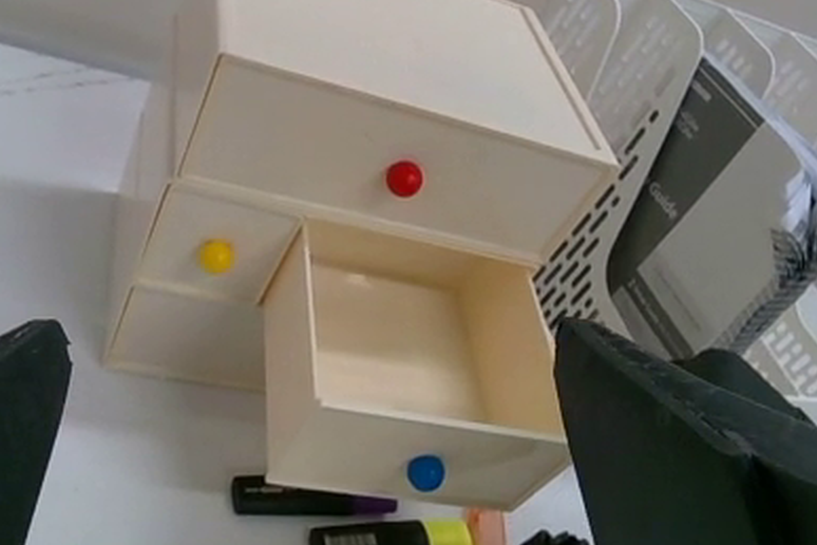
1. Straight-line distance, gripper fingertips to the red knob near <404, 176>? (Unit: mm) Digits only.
283
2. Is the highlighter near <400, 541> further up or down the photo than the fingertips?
down
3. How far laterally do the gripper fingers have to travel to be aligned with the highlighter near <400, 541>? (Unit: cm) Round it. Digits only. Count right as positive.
4
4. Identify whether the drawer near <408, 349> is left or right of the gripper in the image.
right
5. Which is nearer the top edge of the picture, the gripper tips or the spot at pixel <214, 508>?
the gripper tips
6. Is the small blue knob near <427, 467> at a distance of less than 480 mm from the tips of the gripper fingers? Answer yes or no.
yes
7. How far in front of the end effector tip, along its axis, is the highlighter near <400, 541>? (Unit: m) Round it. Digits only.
0.09
